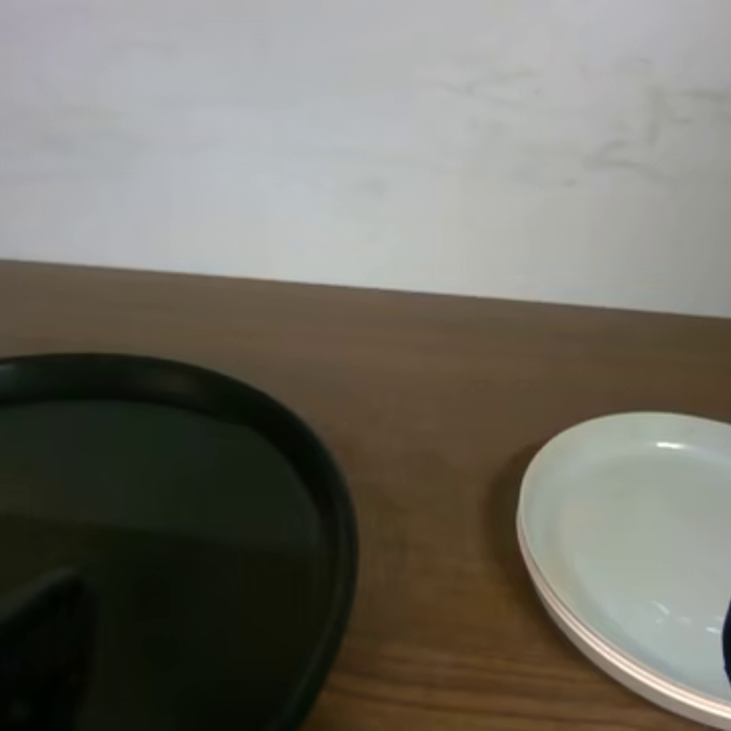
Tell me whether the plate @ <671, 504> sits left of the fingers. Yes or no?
No
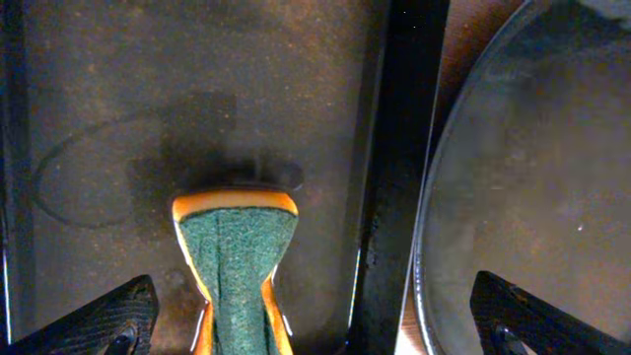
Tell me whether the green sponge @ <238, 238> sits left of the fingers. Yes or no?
Yes
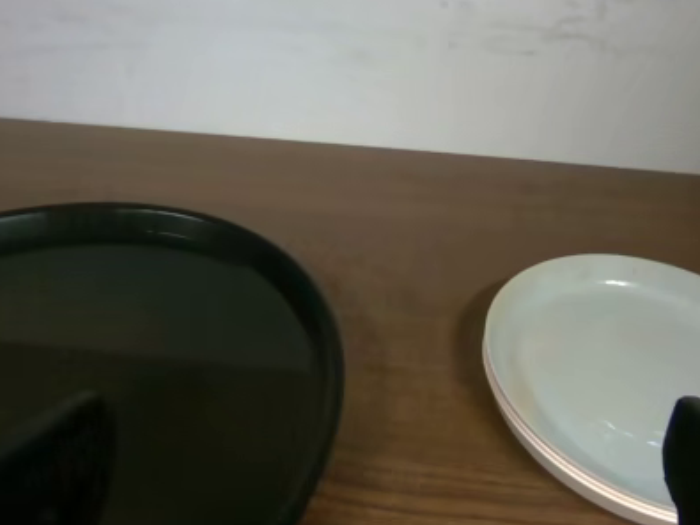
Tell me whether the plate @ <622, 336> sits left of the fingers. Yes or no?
No
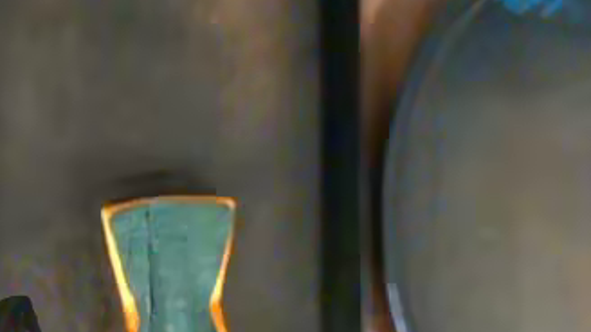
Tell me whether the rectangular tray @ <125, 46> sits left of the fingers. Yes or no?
Yes
